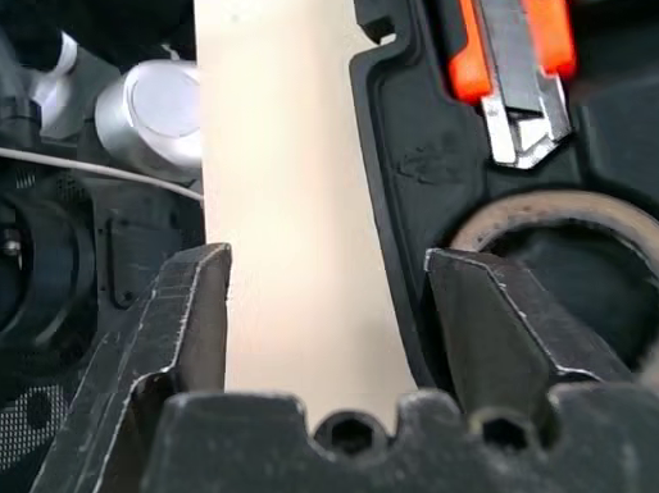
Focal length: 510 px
Need the closer of pixel (x=250, y=137) and pixel (x=537, y=243) to the camera.
Answer: pixel (x=537, y=243)
Distance of pixel (x=651, y=36) from the lens, in cm? Leave out the unit.
Answer: 11.8
please estimate depth for pixel (x=445, y=217)
[cm] Leave out the unit.
Answer: 11.6
From this vantage point, how far off is pixel (x=451, y=60), in cm? Leave out the unit.
Answer: 12.3
